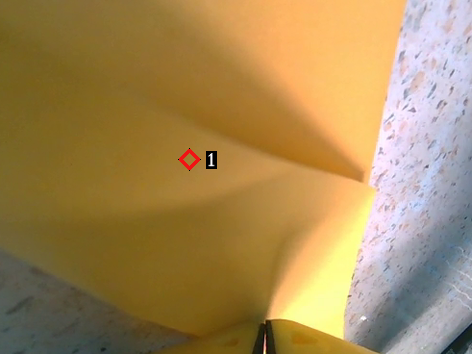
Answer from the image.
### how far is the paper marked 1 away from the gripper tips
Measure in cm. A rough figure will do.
6

